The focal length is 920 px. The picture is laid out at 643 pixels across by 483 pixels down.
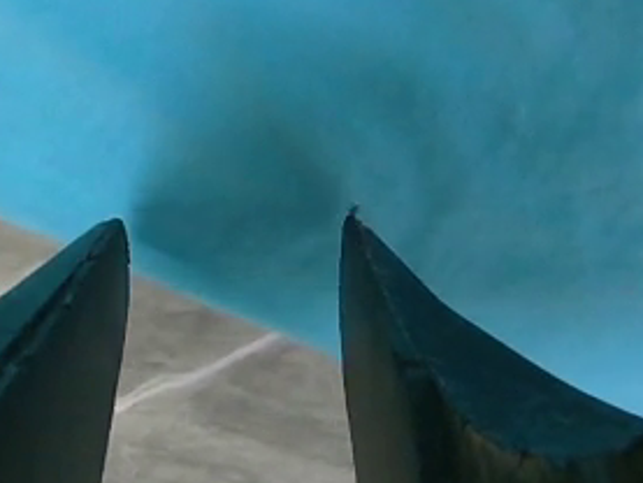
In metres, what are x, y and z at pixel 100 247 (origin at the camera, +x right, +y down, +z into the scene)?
(-0.032, 0.001, 0.132)

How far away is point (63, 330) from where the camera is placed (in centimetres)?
10.5

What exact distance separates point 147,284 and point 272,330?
2.6cm

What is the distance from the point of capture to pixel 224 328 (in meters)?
0.177

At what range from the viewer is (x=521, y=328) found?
0.176m

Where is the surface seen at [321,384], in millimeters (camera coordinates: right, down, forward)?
(0, 28, 187)

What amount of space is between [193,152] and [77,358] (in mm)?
48

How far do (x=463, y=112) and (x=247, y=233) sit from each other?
0.143 feet

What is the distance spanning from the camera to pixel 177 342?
0.180m

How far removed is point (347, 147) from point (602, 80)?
41mm

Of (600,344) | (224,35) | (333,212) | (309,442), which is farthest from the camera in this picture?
(309,442)

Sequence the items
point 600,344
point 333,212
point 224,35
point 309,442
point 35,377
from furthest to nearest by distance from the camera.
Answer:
point 309,442, point 600,344, point 333,212, point 224,35, point 35,377

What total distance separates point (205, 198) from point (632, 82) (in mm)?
71

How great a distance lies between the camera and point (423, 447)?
7.6 cm

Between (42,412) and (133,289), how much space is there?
75mm

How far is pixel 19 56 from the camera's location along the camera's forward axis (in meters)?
0.138

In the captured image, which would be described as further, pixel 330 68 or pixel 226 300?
pixel 226 300

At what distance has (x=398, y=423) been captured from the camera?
0.086m

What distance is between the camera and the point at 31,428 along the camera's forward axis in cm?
9.2

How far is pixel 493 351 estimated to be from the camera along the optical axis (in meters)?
0.096

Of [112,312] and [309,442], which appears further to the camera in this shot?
[309,442]

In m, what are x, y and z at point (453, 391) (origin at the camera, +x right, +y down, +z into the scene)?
(0.012, 0.013, 0.084)
